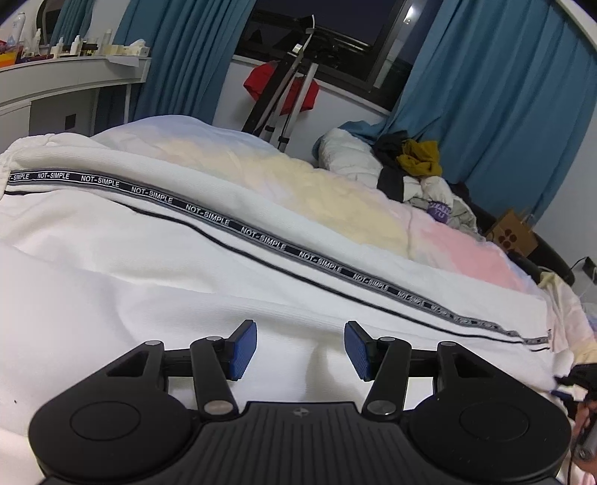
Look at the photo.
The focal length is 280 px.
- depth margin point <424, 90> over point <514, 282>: 2.2 feet.
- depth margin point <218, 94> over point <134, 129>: 3.3 feet.
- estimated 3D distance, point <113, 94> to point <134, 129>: 5.2 feet.
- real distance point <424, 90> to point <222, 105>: 3.9 feet.
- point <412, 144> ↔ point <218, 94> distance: 3.7 feet.
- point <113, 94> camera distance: 4.3 feet.
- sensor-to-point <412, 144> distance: 4.0 feet.
